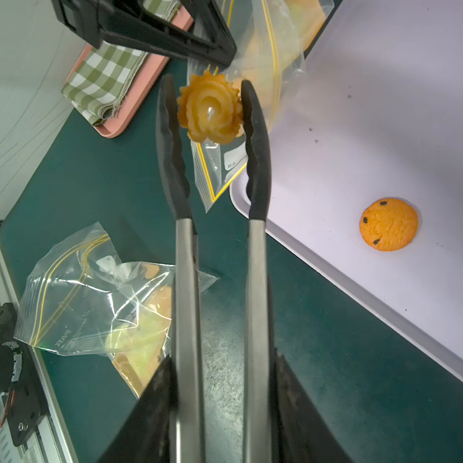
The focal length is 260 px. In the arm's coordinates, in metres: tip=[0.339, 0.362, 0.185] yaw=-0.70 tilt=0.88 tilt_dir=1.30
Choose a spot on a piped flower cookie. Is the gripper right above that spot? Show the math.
Piped flower cookie: pixel (210, 112)
Going straight down, the gripper lands at: (222, 374)
Offset right in the image ~ -0.002 m
Offset up in the image ~ 0.102 m
Image right, in the arm's axes = (cos(yaw), sin(yaw)) = (cos(-0.70), sin(-0.70)) = (0.765, -0.644)
Image up, in the arm's axes = (-sin(yaw), cos(yaw)) = (0.644, 0.765)
Move = offset right * image right + offset up * image up = -0.002 * (0.765, -0.644) + 0.102 * (0.644, 0.765) = (0.064, 0.079) m
Target = tip + move = (0.339, 0.362) + (0.064, 0.079) = (0.403, 0.441) m
Distance to move = sqrt(0.064**2 + 0.079**2) = 0.102 m
Lined up (within 0.02 m)? 0.102 >= 0.02, so no
